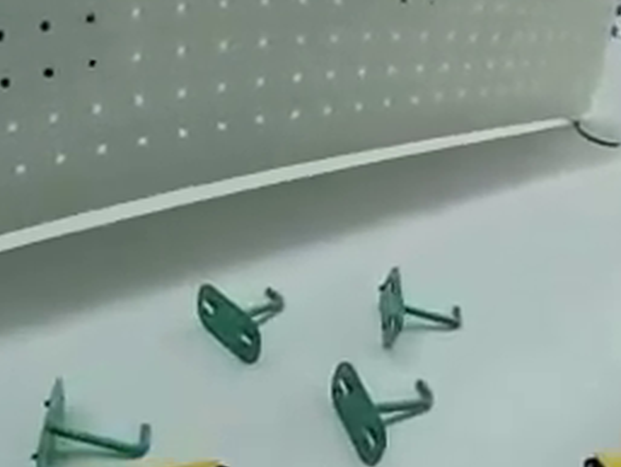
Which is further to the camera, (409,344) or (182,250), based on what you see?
(182,250)

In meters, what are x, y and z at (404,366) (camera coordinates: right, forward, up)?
(0.043, 0.230, -0.062)

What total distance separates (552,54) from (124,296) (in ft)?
1.393

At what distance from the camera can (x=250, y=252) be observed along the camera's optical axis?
11.58 inches

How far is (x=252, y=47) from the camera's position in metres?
0.295

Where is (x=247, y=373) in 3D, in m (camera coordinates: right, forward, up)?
(-0.029, 0.224, -0.062)

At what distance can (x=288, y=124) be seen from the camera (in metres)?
0.340

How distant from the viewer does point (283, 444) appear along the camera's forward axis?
0.194m

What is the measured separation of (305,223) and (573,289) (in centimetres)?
17.2

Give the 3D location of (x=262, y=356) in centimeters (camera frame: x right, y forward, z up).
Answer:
(-2.3, 23.2, -5.7)

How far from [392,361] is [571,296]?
0.125m

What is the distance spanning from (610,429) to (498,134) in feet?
1.061

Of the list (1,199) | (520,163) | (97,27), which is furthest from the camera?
(520,163)

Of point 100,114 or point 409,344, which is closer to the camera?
point 409,344

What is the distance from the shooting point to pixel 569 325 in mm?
253

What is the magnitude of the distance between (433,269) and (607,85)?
23.81 inches

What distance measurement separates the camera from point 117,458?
0.182 meters

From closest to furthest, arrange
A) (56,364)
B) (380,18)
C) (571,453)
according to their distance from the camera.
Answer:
(571,453)
(56,364)
(380,18)

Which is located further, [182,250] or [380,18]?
[380,18]

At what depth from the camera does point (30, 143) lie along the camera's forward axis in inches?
10.16

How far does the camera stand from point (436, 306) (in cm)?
26.5

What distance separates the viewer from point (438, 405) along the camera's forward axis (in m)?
0.212

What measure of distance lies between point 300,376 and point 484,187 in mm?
228
